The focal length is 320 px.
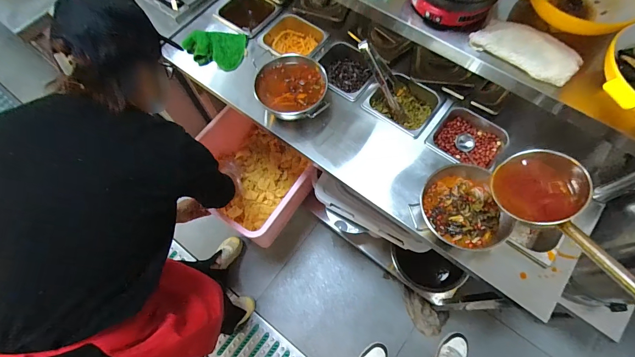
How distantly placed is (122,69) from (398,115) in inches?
25.24

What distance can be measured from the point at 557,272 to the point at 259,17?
1.000 meters

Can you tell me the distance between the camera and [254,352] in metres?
1.330

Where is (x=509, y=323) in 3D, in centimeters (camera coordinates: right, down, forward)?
(77.9, 59.0, 131.6)

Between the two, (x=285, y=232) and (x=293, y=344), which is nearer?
(x=293, y=344)

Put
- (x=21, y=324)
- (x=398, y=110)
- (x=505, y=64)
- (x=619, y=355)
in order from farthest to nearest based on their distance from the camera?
(x=619, y=355) > (x=398, y=110) > (x=505, y=64) > (x=21, y=324)

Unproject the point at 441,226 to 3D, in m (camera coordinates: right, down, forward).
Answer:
(0.259, 0.100, 0.678)

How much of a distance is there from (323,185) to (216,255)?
66.8cm

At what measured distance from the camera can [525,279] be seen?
0.678 meters

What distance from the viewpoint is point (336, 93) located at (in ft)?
2.792

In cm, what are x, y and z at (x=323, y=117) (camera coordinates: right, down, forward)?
(1.7, -16.4, 86.6)

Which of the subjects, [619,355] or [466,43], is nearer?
[466,43]

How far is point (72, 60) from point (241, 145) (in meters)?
0.744

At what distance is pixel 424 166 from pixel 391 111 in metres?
0.169

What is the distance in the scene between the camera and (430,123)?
2.730ft

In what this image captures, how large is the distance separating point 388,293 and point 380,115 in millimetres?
846

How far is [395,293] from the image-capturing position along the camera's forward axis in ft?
4.518

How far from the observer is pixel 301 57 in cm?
85.6

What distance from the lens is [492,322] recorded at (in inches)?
51.93

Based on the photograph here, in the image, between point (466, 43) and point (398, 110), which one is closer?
point (466, 43)

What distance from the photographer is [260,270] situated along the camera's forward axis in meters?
1.464

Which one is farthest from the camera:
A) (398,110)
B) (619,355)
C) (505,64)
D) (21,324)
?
(619,355)

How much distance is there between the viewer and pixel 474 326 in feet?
4.293
